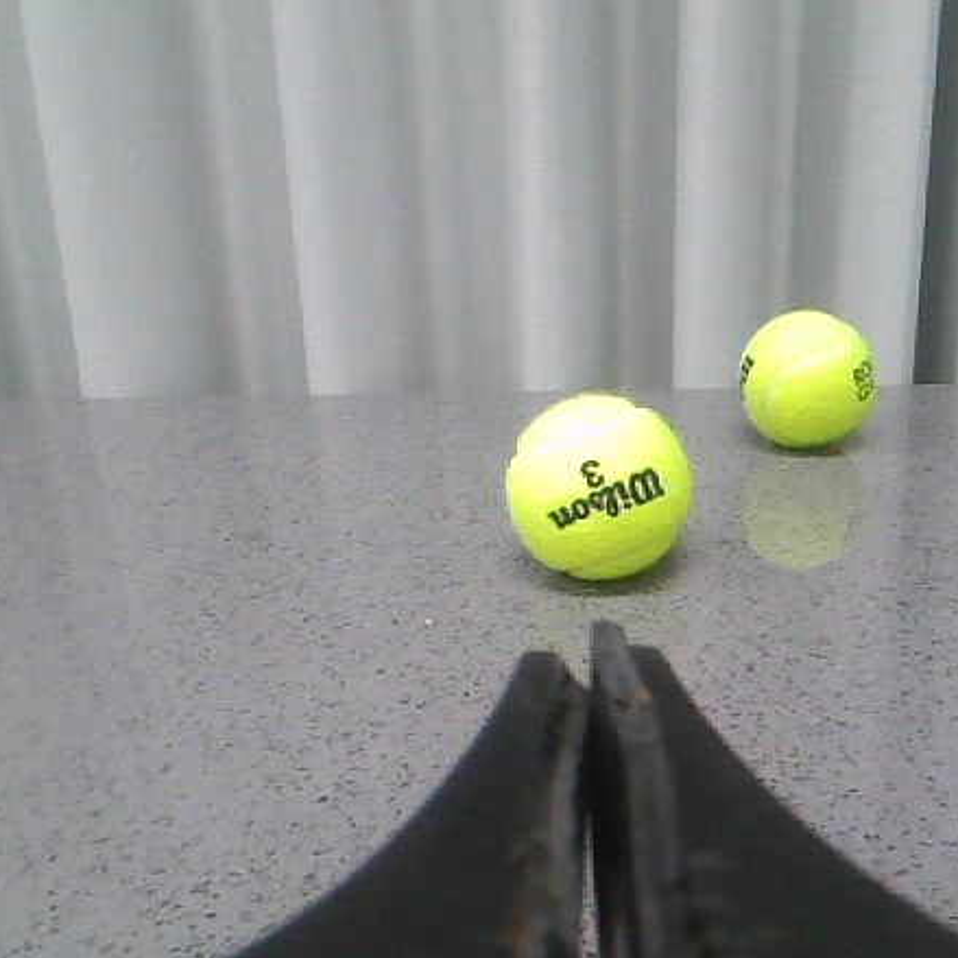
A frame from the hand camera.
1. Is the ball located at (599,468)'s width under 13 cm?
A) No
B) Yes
B)
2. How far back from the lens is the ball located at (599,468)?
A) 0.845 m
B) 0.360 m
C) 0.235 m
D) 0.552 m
B)
